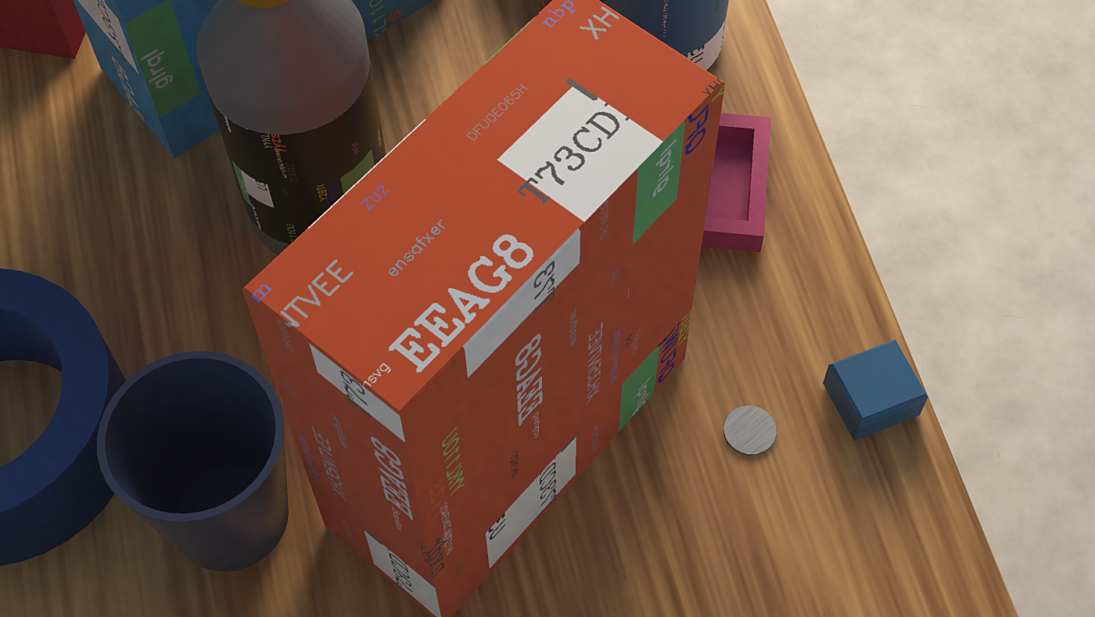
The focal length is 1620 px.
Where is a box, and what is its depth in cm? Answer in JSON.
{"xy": [494, 297], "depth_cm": 48.6}
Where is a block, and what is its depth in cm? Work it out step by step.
Position in the image: (874, 389)
Edges: (835, 405), (914, 374)
Span in pixels = √((914 − 835)² + (405 − 374)²) = 85 px
Real span ≈ 3.5 cm
Distance from the camera = focal length × real span / span in pixels = 1620 × 3.5 / 85 = 66.7 cm
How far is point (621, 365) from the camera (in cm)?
62.4
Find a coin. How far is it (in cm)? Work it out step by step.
Position in the image: (749, 431)
Edges: (723, 430), (776, 430)
Span in pixels = 776 − 723 = 53 px
Real span ≈ 2.2 cm
Distance from the camera = focal length × real span / span in pixels = 1620 × 2.2 / 53 = 67.2 cm
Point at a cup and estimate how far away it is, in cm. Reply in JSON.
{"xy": [200, 456], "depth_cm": 66.0}
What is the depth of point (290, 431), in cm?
68.3
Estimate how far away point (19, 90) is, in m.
0.769
